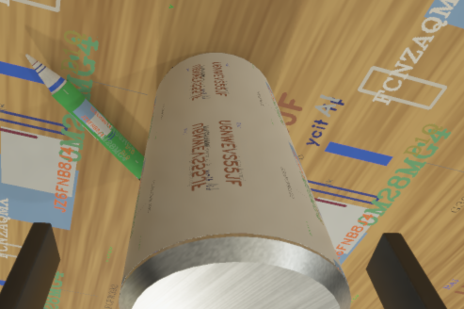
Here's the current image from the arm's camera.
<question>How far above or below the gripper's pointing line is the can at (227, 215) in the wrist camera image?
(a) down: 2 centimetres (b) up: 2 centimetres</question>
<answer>b</answer>
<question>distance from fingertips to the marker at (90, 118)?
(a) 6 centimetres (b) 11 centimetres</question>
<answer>b</answer>
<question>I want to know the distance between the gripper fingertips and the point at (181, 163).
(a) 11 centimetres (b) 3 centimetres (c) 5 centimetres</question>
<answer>b</answer>
